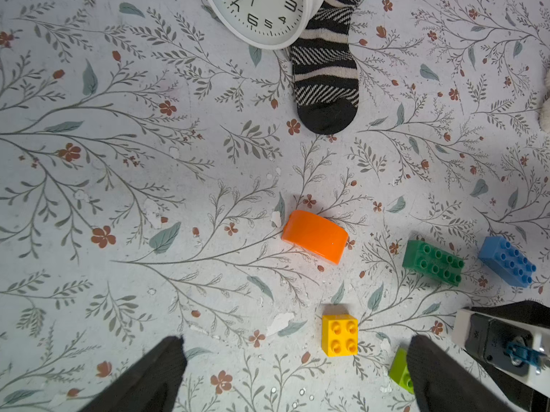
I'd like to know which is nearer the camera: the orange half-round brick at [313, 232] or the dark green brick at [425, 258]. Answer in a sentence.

Of the orange half-round brick at [313, 232] and the dark green brick at [425, 258], nearest the camera position is the orange half-round brick.

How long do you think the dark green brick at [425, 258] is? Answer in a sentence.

A ruler laid along the dark green brick at [425, 258] would read about 6.9 centimetres.

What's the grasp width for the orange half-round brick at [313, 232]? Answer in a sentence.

For the orange half-round brick at [313, 232], the width is 3.2 centimetres.

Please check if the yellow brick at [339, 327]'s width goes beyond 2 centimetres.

yes

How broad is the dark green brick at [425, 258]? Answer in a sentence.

To grasp the dark green brick at [425, 258], the gripper must open about 3.3 centimetres.

